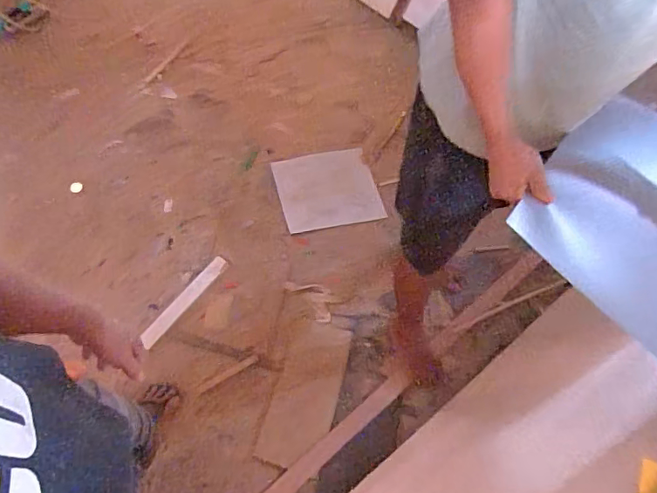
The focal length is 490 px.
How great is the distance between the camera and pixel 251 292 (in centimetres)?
157.2

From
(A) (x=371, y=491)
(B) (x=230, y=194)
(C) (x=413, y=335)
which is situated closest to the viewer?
(A) (x=371, y=491)

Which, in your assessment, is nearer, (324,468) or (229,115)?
(324,468)

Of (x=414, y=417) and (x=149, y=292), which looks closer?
(x=414, y=417)

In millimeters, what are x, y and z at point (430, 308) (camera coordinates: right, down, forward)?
(312, 191, 1549)

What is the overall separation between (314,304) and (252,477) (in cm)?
52.8

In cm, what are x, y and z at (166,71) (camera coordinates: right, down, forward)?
(-61.0, -65.5, 178.9)

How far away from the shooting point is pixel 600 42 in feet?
2.30

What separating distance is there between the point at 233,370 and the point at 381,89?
1067 mm

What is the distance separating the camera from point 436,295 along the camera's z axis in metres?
1.57

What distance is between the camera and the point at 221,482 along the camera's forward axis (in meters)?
1.30

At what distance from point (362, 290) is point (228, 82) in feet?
3.14

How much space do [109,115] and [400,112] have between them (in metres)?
1.00

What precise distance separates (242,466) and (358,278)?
0.65 meters

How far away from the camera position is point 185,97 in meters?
1.80

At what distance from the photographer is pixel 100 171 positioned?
5.303 feet

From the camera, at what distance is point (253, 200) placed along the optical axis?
171.1 centimetres

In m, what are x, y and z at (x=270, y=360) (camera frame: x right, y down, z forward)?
(-0.175, 0.343, 1.466)

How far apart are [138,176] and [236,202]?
1.156 ft

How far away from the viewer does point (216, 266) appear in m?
1.60

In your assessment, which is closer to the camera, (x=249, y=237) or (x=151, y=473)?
(x=151, y=473)

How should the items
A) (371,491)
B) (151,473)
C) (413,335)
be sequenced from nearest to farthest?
(371,491), (151,473), (413,335)

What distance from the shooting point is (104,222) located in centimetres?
159.1
